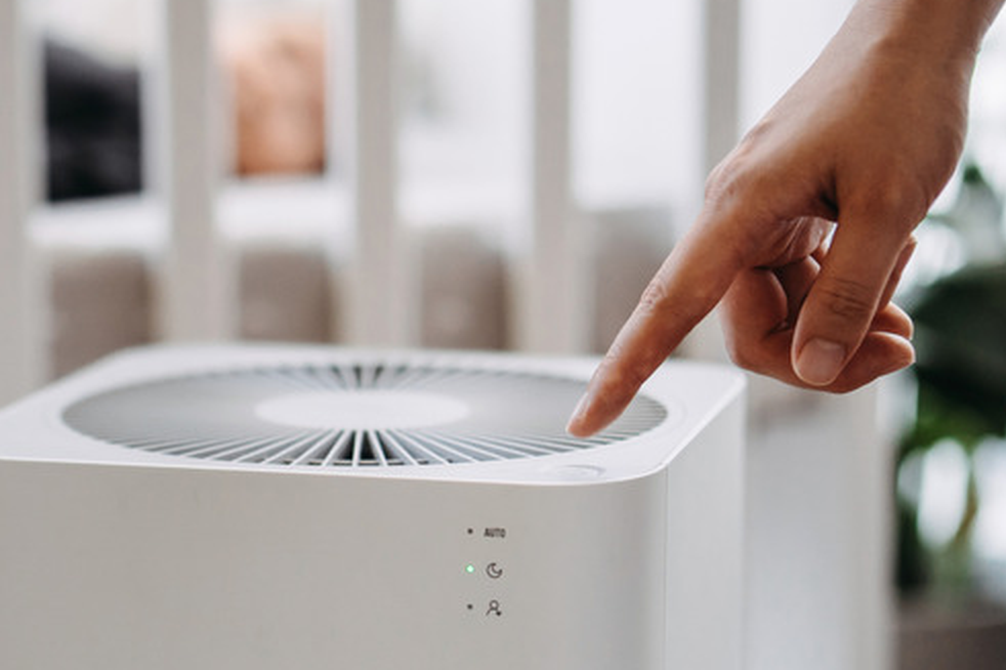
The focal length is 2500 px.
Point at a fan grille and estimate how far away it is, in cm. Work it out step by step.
Position in the image: (353, 414)
Edge pixels: (66, 414), (664, 414)
Size in pixels = 664 − 66 = 598 px
Physical size ≈ 20.3 cm
Distance = focal length × physical size / size in pixels = 2500 × 20.3 / 598 = 84.9 cm
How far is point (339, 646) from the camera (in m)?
0.754
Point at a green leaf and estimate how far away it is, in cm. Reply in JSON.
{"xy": [988, 345], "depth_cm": 128.6}
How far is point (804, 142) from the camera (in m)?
0.741
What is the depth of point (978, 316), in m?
1.292
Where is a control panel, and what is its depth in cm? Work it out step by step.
Position in the image: (486, 572)
Edge pixels: (484, 525), (486, 619)
Size in pixels = √((486 − 484)² + (619 − 525)²) = 94 px
Physical size ≈ 2.8 cm
Distance = focal length × physical size / size in pixels = 2500 × 2.8 / 94 = 74.5 cm
